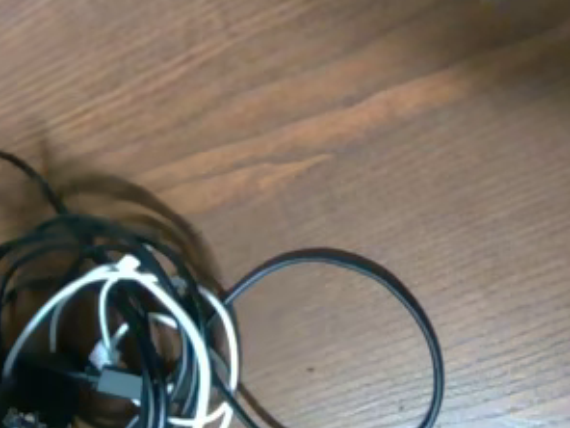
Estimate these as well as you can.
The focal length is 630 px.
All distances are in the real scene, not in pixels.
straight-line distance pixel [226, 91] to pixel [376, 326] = 15 cm
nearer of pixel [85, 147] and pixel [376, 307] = pixel [376, 307]
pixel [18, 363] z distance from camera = 36 cm
